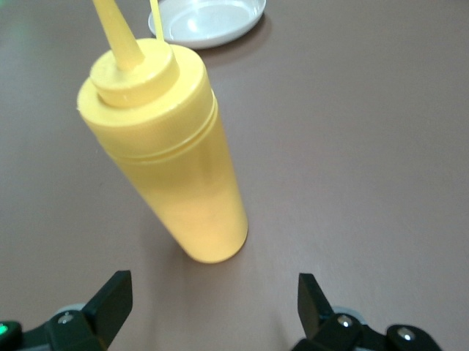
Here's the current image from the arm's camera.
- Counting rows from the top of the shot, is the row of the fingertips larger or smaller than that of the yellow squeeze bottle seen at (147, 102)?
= Larger.
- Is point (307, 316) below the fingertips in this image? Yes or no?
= Yes.
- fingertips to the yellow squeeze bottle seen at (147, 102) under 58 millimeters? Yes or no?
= No.
